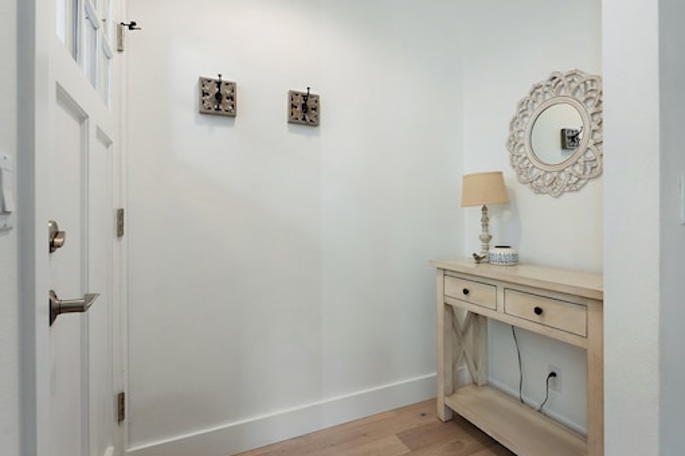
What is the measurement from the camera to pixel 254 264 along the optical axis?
176cm

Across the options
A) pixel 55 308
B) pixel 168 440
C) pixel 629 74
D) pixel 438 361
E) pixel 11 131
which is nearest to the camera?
pixel 11 131

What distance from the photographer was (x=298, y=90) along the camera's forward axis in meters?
1.81

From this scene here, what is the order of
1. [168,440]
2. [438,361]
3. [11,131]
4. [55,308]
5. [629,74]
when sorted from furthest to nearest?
[438,361], [168,440], [629,74], [55,308], [11,131]

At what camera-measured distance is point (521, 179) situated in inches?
72.8

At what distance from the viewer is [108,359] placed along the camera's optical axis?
1.39 m

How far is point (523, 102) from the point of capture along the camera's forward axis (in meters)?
1.82

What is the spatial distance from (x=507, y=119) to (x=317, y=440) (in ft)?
6.50

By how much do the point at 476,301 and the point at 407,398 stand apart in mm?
795

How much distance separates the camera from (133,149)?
61.4 inches

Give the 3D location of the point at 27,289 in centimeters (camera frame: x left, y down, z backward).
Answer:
(47, 9, -57)

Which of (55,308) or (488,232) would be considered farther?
(488,232)

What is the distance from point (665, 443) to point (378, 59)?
2.00 m

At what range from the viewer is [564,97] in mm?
1610

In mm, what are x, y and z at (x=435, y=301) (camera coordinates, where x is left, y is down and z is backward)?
(-584, 452, -2153)

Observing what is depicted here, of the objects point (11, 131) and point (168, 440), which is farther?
point (168, 440)

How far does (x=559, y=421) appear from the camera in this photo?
167 cm

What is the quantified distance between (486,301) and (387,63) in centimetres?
143

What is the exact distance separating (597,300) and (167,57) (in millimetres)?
1965

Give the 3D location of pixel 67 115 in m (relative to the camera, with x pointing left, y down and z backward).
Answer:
(0.64, -0.27, -0.87)

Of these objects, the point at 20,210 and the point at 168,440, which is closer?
the point at 20,210

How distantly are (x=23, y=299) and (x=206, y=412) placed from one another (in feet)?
4.37

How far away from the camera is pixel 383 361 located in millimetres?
2042
